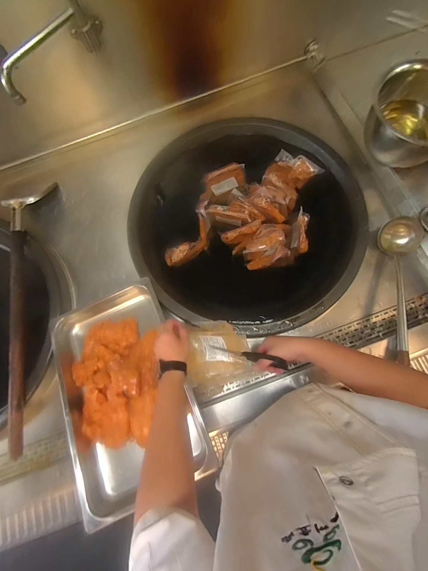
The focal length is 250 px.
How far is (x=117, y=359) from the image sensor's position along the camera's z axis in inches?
28.20

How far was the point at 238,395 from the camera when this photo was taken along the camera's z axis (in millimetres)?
709

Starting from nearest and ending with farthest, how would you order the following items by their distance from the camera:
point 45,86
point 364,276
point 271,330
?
point 271,330 < point 364,276 < point 45,86

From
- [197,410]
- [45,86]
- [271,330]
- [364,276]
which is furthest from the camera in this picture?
[45,86]

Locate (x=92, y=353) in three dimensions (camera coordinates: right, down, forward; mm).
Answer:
(-355, 197, 726)

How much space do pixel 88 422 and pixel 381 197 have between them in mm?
1134

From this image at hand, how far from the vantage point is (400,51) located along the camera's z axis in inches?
38.88

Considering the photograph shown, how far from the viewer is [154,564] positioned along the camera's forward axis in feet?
0.90

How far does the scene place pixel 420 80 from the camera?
2.335 feet

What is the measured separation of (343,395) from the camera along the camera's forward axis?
1.392 feet

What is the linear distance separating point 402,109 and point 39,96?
4.077 feet

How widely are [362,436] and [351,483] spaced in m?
0.15

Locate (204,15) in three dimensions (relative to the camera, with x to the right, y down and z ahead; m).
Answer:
(-0.030, -0.809, 0.747)

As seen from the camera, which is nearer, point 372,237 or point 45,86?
point 372,237

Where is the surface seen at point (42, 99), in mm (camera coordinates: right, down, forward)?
(-620, -675, 903)

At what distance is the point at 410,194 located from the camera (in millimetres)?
801

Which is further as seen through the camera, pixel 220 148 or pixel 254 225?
pixel 220 148

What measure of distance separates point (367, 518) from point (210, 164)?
102.6 cm

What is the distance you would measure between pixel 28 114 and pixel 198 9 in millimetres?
698

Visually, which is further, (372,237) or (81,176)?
(81,176)

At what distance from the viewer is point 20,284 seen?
2.533 ft

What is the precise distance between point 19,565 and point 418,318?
246.8 centimetres

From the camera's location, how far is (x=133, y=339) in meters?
0.74
